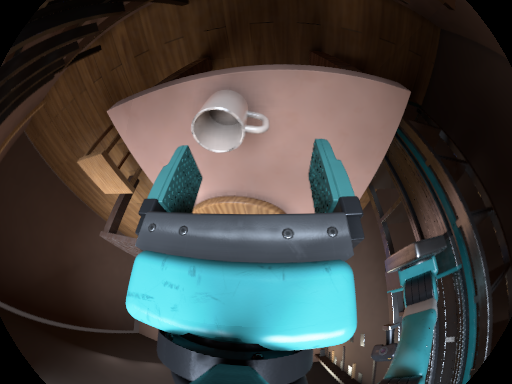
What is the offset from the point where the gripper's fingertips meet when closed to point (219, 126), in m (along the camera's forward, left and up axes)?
(0.167, 0.064, 0.096)

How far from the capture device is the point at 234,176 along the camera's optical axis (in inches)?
16.86

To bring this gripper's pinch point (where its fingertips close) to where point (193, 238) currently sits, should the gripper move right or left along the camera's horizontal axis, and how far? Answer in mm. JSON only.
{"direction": "left", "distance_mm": 22}

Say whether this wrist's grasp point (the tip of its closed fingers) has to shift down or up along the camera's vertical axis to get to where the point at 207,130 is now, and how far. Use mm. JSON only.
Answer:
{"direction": "up", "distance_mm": 79}

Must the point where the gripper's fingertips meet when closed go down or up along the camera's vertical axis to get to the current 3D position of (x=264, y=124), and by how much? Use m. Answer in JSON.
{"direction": "up", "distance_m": 0.077}

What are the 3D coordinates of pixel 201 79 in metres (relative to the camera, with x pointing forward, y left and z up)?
(0.234, 0.091, 0.188)

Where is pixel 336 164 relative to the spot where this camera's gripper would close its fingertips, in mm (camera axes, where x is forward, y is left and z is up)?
(-37, -50, -9)

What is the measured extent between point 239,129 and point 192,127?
8.3cm

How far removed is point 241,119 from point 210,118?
0.099 meters

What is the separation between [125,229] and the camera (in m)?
3.041

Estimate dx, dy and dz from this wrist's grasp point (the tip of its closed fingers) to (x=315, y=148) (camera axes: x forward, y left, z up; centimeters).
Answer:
(-2.0, -4.4, 0.5)

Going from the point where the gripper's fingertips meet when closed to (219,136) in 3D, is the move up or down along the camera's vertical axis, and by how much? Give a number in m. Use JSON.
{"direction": "up", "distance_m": 0.071}

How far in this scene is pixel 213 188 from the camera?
472mm

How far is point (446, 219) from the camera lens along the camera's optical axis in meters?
0.307

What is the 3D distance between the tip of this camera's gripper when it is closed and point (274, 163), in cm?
26.4

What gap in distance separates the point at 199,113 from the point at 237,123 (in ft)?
0.339

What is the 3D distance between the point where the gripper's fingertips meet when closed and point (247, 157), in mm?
252

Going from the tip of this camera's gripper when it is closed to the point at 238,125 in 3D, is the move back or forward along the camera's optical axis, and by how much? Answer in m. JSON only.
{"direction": "forward", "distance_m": 0.161}

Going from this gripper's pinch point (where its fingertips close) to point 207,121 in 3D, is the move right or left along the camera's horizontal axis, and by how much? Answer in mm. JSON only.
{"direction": "left", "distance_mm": 82}

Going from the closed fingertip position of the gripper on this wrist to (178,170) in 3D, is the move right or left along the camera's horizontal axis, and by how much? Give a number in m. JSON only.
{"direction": "left", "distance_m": 0.048}
